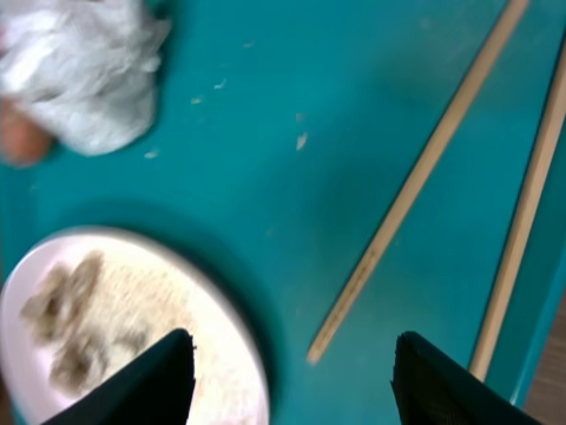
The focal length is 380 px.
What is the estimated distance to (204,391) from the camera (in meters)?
0.23

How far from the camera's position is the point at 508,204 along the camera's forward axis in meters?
0.17

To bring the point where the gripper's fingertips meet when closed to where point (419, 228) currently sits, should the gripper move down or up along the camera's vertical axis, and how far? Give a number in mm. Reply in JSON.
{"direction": "up", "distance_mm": 27}

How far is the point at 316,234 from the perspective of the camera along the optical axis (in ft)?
0.63

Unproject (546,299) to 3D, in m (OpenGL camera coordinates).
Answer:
(0.112, -0.037, -0.158)

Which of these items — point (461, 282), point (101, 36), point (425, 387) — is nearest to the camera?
point (425, 387)

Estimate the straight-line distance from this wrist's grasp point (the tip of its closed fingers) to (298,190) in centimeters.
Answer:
10.6

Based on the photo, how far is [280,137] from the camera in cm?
18.7

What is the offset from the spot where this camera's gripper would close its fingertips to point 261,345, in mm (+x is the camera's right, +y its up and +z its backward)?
(-14, -41, -123)

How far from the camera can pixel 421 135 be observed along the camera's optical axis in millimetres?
168

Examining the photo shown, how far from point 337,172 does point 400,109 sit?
40mm

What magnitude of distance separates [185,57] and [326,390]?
19.2 cm

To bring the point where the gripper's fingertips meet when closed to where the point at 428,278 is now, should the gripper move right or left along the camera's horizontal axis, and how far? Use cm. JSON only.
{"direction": "right", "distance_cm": 6.8}

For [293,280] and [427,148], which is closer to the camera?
[427,148]

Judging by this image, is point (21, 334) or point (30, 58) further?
point (21, 334)

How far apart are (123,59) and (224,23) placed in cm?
5.1

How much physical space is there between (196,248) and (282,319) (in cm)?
6.2

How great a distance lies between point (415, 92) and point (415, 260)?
0.254ft

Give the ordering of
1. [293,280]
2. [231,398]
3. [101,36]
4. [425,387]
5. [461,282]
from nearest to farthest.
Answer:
[425,387] → [101,36] → [461,282] → [293,280] → [231,398]

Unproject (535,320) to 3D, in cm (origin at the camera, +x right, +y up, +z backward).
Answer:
(11.0, -4.7, -16.2)

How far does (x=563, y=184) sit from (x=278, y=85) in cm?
12.9

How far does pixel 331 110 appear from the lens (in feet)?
0.58

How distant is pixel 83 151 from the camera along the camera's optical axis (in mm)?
221

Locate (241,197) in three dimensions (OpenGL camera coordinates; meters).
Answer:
(-0.022, 0.008, -0.200)

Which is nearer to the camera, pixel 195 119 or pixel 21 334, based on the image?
pixel 195 119

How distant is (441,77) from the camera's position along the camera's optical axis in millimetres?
161

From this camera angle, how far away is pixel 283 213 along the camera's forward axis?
195 millimetres
